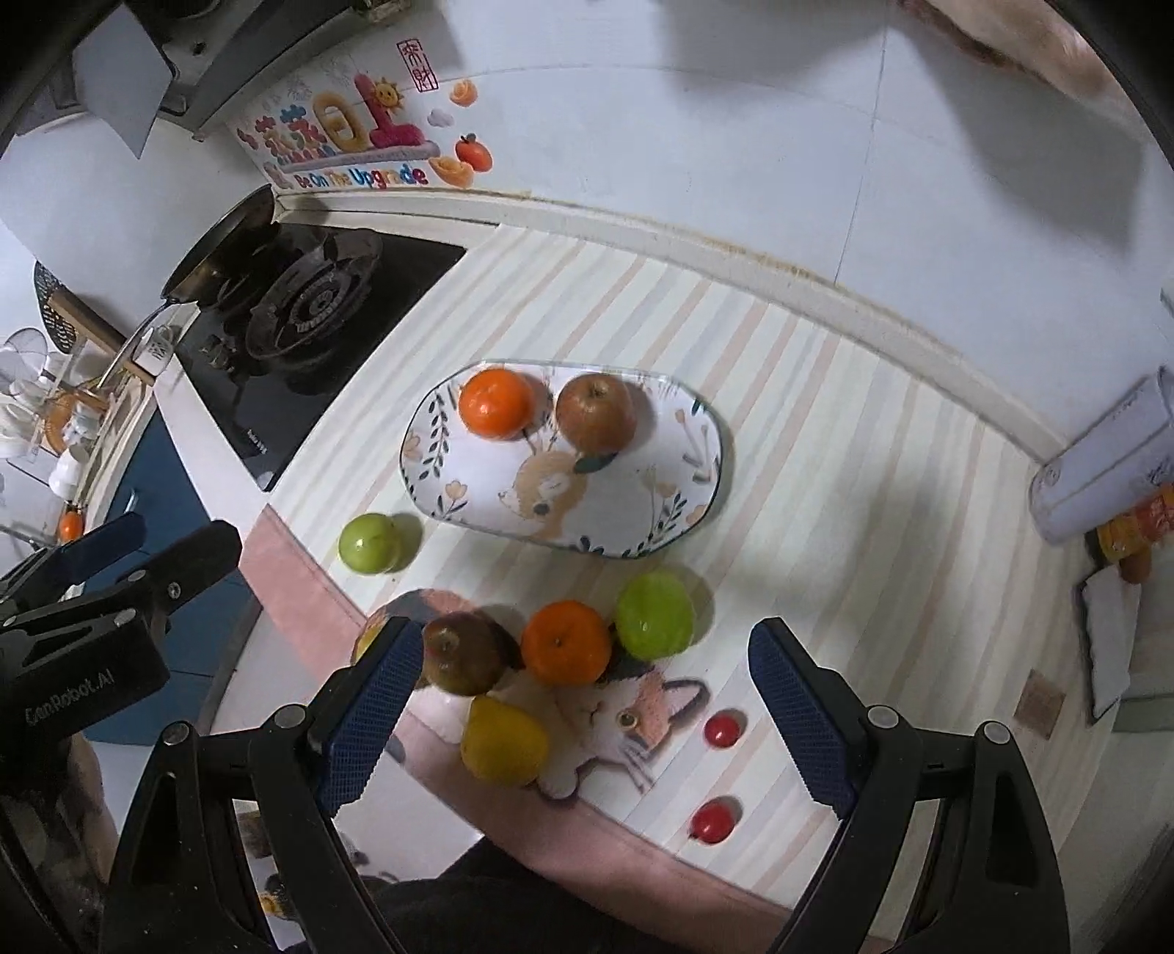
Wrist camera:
1. is the brown fruit at (593, 412) thinner than 30 mm across
Yes or no?
no
2. Please tell me whether the flower-patterned plate at (625, 505) or the small red fruit at (711, 826) is farther from the camera.
The flower-patterned plate, it's more distant.
3. Camera distance of the brown fruit at (593, 412)?
I'd say 328 mm.
4. I'm wondering how far the brown fruit at (593, 412) is from the flower-patterned plate at (625, 505).
Around 79 mm.
